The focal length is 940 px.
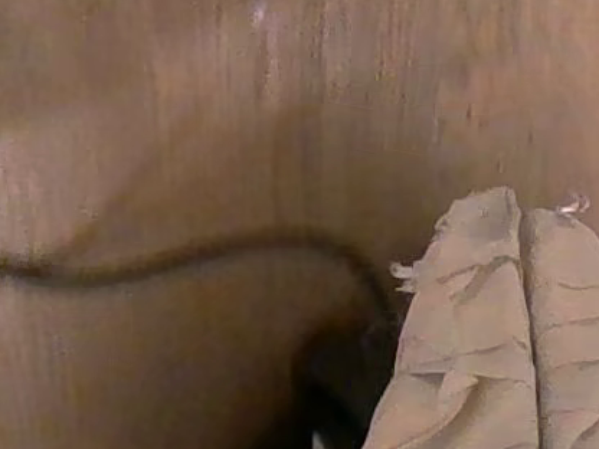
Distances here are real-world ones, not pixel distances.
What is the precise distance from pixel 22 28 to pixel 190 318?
0.232 meters

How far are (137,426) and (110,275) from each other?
132 millimetres

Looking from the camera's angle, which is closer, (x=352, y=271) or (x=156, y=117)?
(x=156, y=117)

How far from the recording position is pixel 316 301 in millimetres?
698

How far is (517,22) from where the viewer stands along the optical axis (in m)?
0.682

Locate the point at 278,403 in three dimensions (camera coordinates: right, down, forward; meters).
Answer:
(-0.015, 0.140, 0.730)

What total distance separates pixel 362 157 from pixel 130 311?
7.41 inches

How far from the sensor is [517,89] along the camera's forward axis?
72.3cm

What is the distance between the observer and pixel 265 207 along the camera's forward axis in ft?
2.022

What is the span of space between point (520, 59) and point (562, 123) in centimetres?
10.8

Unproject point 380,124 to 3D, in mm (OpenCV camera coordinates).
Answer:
(57, -68, 645)

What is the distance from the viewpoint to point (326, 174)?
63.6cm

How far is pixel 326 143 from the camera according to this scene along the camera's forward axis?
0.621 metres

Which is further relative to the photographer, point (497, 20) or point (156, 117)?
point (497, 20)

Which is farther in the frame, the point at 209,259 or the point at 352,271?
the point at 352,271

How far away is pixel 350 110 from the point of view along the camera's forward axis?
619mm

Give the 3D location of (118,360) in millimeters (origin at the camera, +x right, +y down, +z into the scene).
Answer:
(-111, 85, 598)

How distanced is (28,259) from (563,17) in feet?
1.439

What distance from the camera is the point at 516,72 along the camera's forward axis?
0.713 m

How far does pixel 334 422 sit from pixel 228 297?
13.1cm

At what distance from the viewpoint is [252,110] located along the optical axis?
56.8cm
